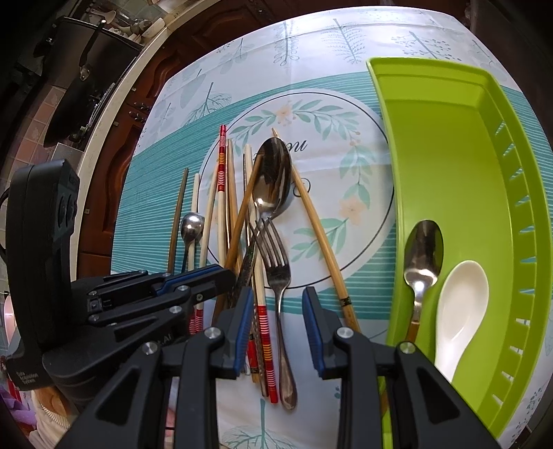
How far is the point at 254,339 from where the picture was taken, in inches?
6.3 inches

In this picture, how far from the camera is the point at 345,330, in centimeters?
8.1 centimeters

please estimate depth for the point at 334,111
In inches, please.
6.5 inches

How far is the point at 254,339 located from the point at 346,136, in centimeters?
18.5 centimeters

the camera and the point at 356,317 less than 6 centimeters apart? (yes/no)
no

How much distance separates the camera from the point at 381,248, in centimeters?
13.3 centimeters

